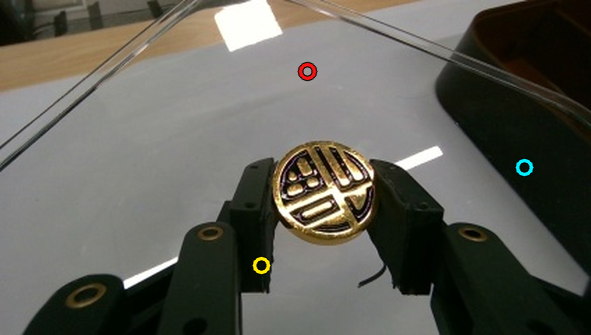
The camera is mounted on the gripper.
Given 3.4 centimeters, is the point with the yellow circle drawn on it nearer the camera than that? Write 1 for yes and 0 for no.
0
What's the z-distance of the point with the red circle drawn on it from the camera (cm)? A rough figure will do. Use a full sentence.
Looking through the camera, the point with the red circle drawn on it is about 29 centimeters away.
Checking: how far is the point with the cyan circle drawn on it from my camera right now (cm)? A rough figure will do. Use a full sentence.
From where the picture was taken, the point with the cyan circle drawn on it is about 22 centimeters away.
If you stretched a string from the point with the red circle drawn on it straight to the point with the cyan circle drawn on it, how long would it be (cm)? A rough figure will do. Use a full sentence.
From the point with the red circle drawn on it to the point with the cyan circle drawn on it it is 19 centimeters.
